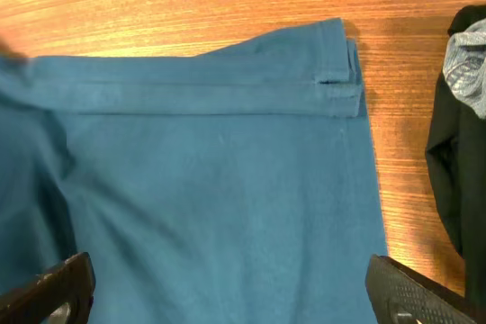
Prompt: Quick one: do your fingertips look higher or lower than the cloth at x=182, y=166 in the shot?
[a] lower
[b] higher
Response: a

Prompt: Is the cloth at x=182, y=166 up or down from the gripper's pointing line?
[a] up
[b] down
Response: b

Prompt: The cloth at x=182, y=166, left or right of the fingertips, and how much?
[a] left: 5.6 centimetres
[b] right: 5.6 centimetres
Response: a

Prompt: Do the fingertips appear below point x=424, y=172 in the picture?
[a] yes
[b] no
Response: a

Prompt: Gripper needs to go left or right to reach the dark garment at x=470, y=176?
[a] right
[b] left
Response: a

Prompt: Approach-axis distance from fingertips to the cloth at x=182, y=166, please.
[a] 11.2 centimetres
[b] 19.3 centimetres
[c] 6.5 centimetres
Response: b

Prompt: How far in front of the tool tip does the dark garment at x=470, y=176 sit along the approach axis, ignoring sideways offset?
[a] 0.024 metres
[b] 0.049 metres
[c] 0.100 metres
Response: c

